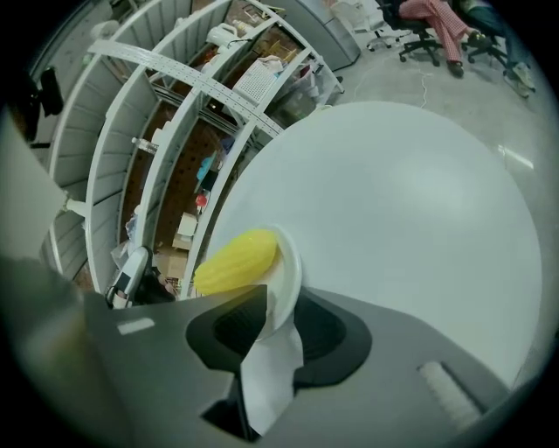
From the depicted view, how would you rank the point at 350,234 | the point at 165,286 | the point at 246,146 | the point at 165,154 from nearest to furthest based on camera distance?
the point at 350,234 → the point at 165,286 → the point at 165,154 → the point at 246,146

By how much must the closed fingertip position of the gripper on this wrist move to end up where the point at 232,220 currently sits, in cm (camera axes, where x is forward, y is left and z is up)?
(15.2, 9.1, 5.6)

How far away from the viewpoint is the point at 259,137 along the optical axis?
133.0 cm

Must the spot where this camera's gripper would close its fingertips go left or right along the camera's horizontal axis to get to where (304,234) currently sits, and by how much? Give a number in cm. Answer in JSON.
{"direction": "right", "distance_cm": 3.1}

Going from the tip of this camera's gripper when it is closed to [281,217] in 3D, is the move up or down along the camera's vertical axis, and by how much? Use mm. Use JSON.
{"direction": "up", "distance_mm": 59}

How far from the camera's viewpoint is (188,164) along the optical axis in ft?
3.679

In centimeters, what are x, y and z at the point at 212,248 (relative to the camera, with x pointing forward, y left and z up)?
(30.4, 17.0, -6.6)

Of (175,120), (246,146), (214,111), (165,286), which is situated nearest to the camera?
(165,286)

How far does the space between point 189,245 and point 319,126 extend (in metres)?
1.159

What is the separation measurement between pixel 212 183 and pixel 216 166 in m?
0.126

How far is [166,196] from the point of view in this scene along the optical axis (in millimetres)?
1110

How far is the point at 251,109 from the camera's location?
711mm

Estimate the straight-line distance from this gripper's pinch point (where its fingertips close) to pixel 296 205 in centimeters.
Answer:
8.3

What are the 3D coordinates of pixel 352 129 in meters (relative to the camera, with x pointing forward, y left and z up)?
(0.108, -0.072, 0.093)

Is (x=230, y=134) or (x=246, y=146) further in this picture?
(x=246, y=146)

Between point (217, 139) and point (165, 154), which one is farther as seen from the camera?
point (217, 139)

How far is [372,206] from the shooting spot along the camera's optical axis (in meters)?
0.083

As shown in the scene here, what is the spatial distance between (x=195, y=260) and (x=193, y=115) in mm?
1221

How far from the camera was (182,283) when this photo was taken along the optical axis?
95.8 cm

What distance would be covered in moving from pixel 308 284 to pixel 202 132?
62.38 inches

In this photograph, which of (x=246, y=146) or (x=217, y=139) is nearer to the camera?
(x=217, y=139)

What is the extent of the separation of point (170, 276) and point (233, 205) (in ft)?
3.754

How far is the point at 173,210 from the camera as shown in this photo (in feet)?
3.960

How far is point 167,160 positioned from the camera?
2.516ft

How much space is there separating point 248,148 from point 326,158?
1493 millimetres

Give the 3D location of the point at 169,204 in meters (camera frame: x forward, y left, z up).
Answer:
(1.156, 1.195, 0.192)

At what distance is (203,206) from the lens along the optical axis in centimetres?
85.1
